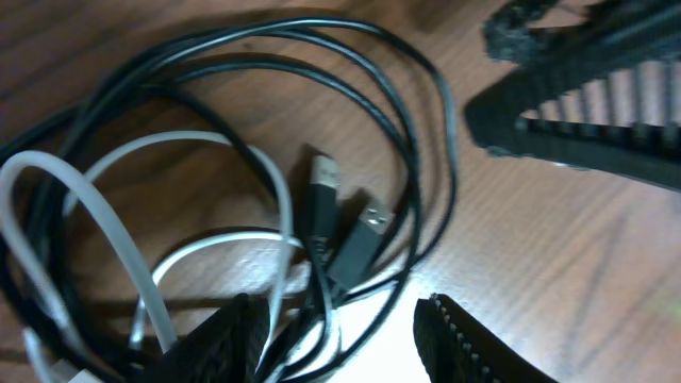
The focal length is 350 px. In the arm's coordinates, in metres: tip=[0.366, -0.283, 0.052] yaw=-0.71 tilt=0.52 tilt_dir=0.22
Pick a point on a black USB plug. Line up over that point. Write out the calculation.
Black USB plug: at (353, 260)
Going straight down, the gripper lands at: (296, 263)
Gap right in the picture ≈ 0.021 m
Gap up in the picture ≈ 0.003 m
Picture right, in the arm's axes = (cos(yaw), sin(yaw)) = (cos(-0.71), sin(-0.71)) = (0.758, -0.652)
Picture up, in the arm's axes = (-sin(yaw), cos(yaw)) = (0.652, 0.758)
Move = gap right * picture right + gap up * picture up = 0.021 * (0.758, -0.652) + 0.003 * (0.652, 0.758) = (0.018, -0.011) m
Goal = tip + move = (0.366, -0.283) + (0.018, -0.011) = (0.384, -0.294) m
Distance to move = sqrt(0.018^2 + (-0.011)^2) = 0.021 m
Lined up to begin with (within 0.02 m)? 0.021 >= 0.02, so no
